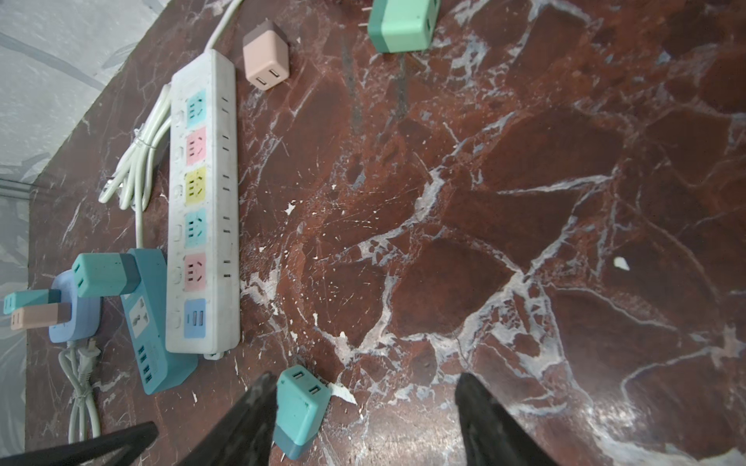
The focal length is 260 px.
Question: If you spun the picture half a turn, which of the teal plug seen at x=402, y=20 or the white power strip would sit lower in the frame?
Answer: the teal plug

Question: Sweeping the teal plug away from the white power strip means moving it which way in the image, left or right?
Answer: right

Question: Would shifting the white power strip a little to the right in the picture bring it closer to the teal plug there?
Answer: yes

